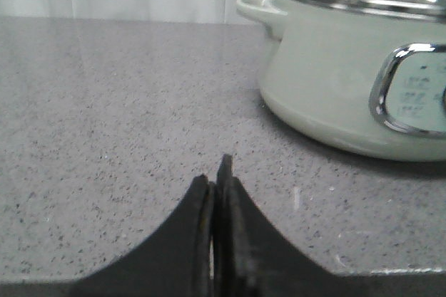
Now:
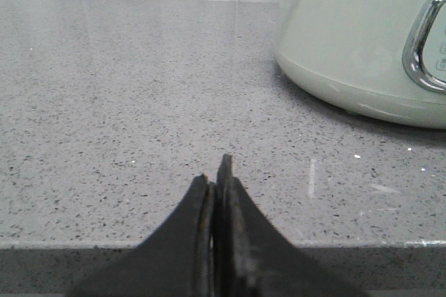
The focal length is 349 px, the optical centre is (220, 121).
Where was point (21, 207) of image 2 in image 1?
[29, 243]
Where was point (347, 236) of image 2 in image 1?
hidden
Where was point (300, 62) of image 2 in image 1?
[281, 98]
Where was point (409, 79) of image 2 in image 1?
[376, 121]
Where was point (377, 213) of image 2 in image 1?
[347, 244]
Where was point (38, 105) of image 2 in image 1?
[39, 139]
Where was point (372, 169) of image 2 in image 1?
[345, 201]
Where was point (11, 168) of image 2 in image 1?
[18, 205]
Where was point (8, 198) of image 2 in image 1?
[17, 234]
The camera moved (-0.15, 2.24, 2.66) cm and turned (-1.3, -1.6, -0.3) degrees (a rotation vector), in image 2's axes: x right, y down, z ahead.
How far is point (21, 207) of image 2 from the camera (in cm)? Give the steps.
Same point in image 1: (29, 243)
Lens distortion: small
With the camera's turn undone = (29, 243) rotated by (1.3, 1.6, 0.3) degrees = (42, 232)
Shift in y = 232 − 207 = 25 px
Pixels from centre = 232 − 121 = 111 px
Depth = (focal length × move down − pixels from centre × move ahead) / shift = (349 × 2.24 − 111 × 2.66) / 25 = (781.76 − 295.26) / 25 = 486.5 / 25 = 19.5 cm
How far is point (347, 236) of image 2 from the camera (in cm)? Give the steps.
Same point in image 1: hidden, so can't triangulate
Depth by eye ≈ 18.5 cm
